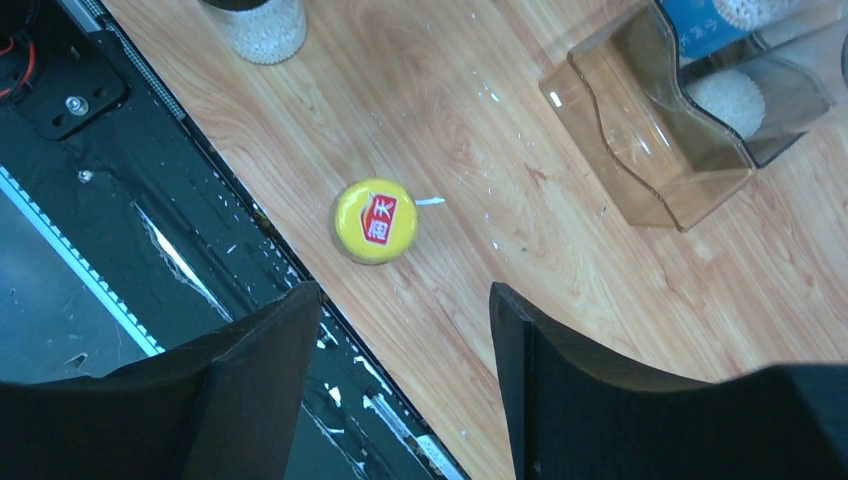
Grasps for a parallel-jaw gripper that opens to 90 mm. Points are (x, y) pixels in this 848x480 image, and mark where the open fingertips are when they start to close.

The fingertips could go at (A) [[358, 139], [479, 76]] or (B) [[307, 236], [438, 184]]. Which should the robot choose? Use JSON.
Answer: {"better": "B", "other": "misses"}

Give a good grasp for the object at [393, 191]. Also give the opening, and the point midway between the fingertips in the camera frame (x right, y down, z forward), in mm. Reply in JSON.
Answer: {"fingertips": [[356, 161], [399, 277]], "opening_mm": 56, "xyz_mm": [-19, -8, 196]}

